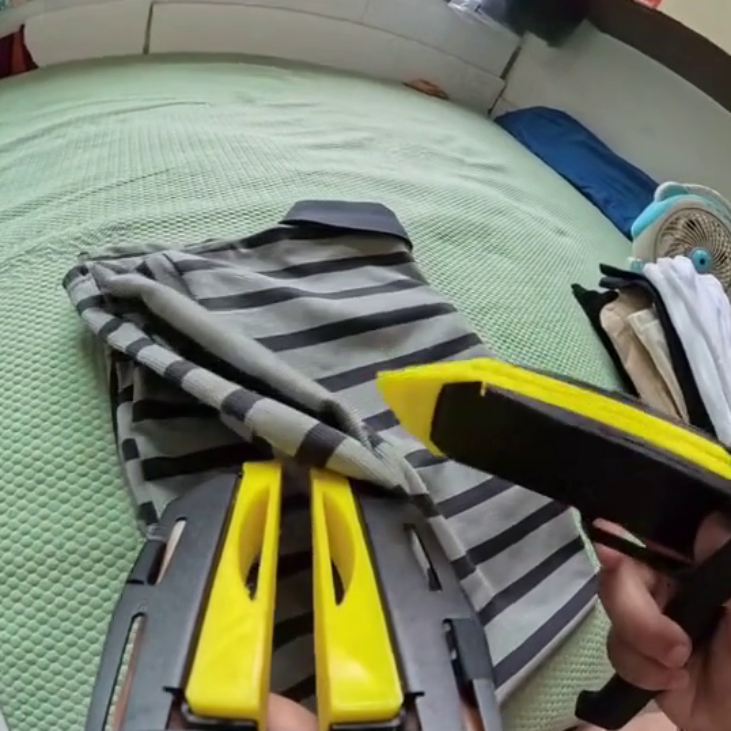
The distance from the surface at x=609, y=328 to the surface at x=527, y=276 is 12.2 cm.
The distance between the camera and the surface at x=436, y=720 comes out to 4.7 cm.
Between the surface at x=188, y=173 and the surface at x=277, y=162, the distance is 11.9 cm.
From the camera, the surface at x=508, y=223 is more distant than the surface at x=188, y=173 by 19.6 cm.
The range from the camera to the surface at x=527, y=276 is 49.1 cm.
